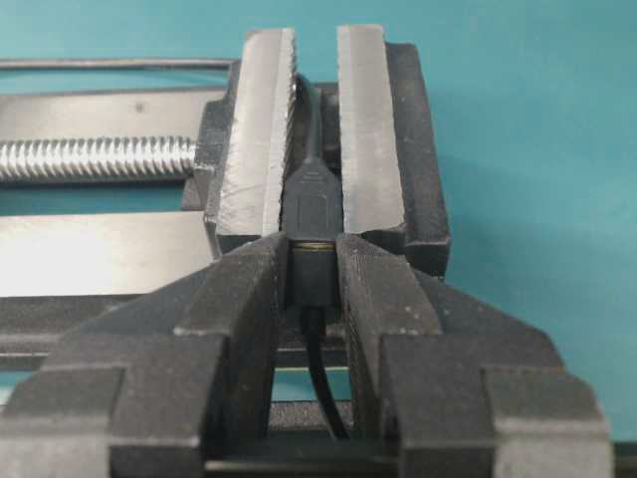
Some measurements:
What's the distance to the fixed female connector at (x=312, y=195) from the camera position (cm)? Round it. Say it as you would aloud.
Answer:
twenty centimetres
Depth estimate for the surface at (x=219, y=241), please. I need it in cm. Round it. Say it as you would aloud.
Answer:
nineteen centimetres
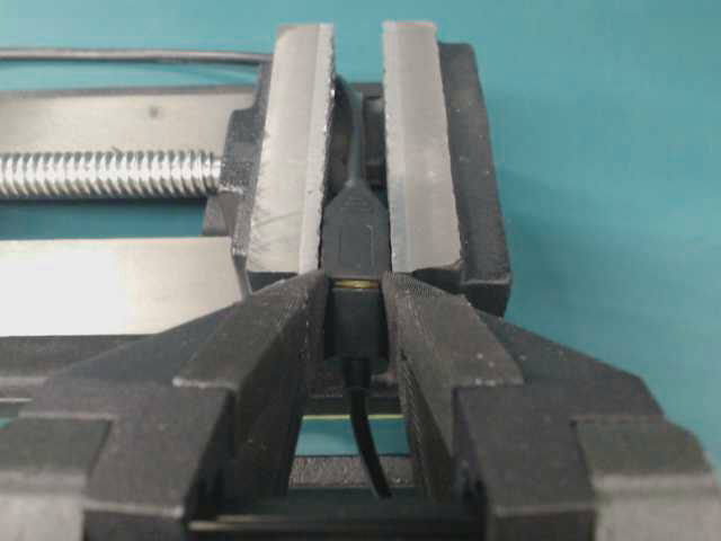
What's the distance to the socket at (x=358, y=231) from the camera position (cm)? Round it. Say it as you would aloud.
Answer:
nineteen centimetres
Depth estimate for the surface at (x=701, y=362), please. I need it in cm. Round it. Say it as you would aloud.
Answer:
twenty-three centimetres
